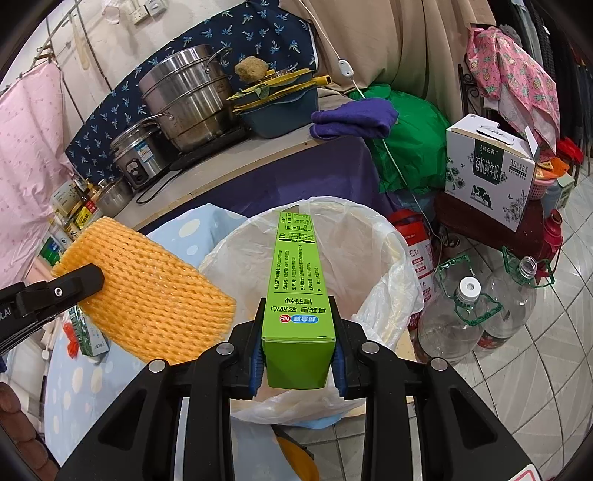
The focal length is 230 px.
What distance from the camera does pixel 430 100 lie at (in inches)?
28.95

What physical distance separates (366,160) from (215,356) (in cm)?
62.2

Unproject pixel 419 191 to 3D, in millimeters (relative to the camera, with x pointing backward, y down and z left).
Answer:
(-626, -179, -376)

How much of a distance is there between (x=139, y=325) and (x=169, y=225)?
17.02 inches

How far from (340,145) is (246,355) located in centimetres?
57.6

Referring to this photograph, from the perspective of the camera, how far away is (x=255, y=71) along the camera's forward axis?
1.846ft

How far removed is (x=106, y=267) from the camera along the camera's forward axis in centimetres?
11.0

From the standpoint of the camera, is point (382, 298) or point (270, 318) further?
point (382, 298)

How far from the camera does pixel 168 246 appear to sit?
404 millimetres

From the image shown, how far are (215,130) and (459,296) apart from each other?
0.81 m

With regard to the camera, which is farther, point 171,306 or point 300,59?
point 300,59

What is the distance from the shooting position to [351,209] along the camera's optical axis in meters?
0.25

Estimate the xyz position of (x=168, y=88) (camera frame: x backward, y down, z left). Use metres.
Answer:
(-0.468, -0.469, 0.378)

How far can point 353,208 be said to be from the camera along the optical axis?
25.1 centimetres

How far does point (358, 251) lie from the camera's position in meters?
0.28

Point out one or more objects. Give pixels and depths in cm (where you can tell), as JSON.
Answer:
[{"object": "bin", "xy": [374, 229], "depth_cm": 22.2}, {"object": "milk case", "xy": [489, 174]}, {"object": "long green box", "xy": [298, 281], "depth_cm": 11.2}]

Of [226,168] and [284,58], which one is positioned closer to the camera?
[226,168]

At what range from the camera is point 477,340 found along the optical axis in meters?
0.47
